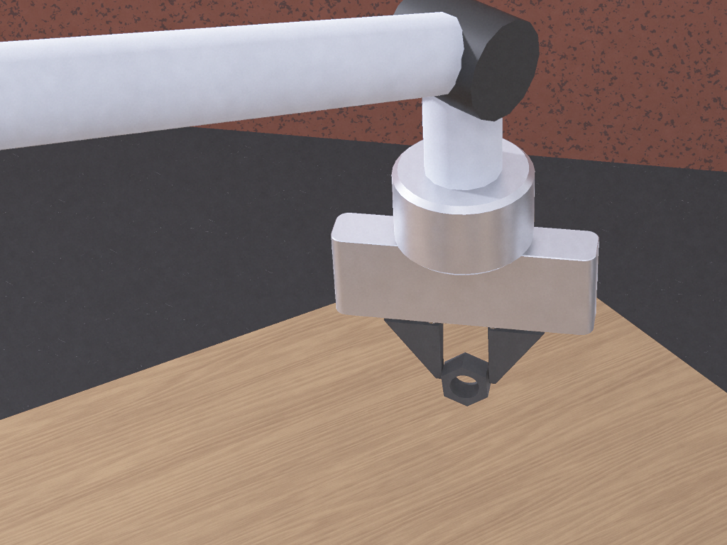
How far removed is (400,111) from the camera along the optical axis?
10.209 feet

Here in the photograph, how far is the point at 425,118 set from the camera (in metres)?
0.914

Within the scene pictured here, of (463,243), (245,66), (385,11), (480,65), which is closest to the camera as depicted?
(245,66)

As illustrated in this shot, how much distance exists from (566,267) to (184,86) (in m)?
0.295

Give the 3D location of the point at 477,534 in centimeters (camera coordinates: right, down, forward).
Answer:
(8.1, 18.8, 128.8)

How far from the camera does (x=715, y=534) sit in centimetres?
129.7

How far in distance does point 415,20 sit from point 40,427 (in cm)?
63.3

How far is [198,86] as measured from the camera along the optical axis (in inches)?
28.91

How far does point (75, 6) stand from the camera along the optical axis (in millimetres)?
3070

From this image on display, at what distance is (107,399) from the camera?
4.608ft

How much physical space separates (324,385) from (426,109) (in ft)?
1.811

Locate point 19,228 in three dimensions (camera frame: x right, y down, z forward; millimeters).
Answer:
(-548, -70, 2869)

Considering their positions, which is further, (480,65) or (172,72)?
(480,65)

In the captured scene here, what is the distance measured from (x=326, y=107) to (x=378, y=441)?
59.7 centimetres

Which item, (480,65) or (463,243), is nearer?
(480,65)

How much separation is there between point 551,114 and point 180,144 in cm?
64.1

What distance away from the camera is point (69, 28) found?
309.4 centimetres

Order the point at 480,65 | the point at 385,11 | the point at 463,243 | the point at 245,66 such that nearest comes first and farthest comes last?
the point at 245,66, the point at 480,65, the point at 463,243, the point at 385,11

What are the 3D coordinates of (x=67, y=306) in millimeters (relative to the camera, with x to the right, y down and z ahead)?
(-443, 50, 2692)

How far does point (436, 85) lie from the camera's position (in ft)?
2.825

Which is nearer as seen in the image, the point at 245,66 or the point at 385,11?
the point at 245,66

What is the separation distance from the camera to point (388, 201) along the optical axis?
298.1cm

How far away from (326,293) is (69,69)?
6.776 feet
